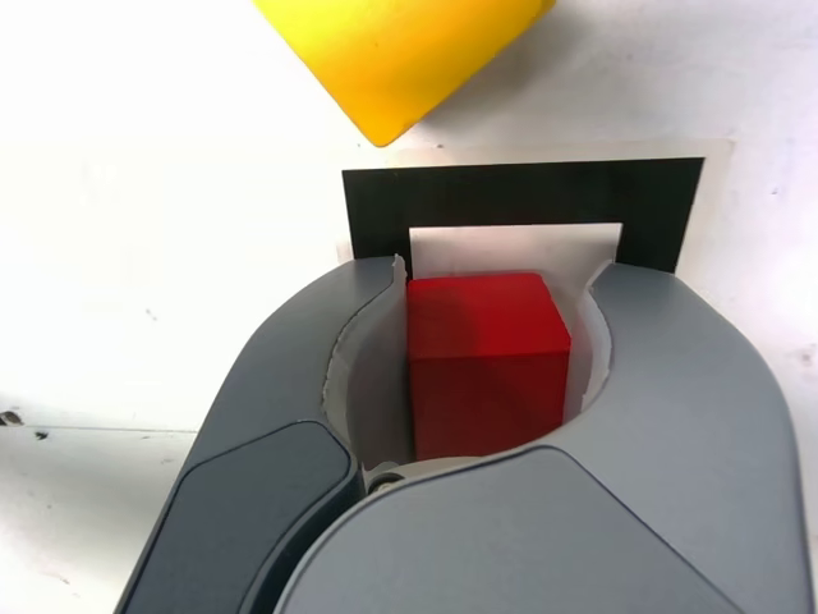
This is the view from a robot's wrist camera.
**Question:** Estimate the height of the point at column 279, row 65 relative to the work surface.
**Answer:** 0.0 centimeters

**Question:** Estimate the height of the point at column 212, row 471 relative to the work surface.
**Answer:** 9.4 centimeters

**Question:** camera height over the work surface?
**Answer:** 13.6 centimeters

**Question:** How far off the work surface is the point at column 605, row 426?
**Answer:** 8.8 centimeters

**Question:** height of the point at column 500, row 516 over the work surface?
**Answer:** 10.2 centimeters

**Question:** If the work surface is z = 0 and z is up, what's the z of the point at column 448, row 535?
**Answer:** 10.4 centimeters

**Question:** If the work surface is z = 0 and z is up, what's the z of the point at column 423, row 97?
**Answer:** 3.8 centimeters

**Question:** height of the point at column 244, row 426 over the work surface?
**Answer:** 8.6 centimeters

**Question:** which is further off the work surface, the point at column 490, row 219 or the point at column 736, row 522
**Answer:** the point at column 736, row 522

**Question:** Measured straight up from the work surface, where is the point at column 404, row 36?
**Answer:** 4.0 centimeters

